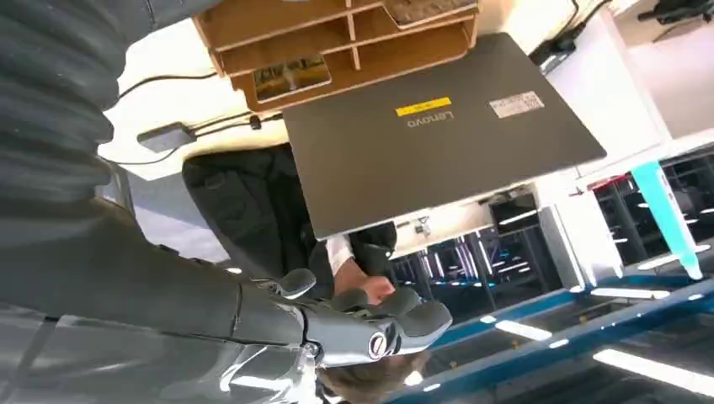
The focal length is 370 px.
<question>Please identify which of point (391, 33) and point (482, 162) is nearest the camera.</question>
<answer>point (391, 33)</answer>
<question>please estimate depth for point (340, 82)
In mm, please. No need to be exact.</question>
<answer>302mm</answer>
<question>Between point (472, 101) and point (462, 183), which is at greater depth?</question>
<answer>point (472, 101)</answer>
<question>Is point (166, 145) in front of point (641, 317), as seen from the camera?</question>
<answer>yes</answer>
<question>What's the as-the-crow-flies distance from point (391, 33) to point (166, 145) (mm)? No need to be exact.</question>
<answer>435mm</answer>
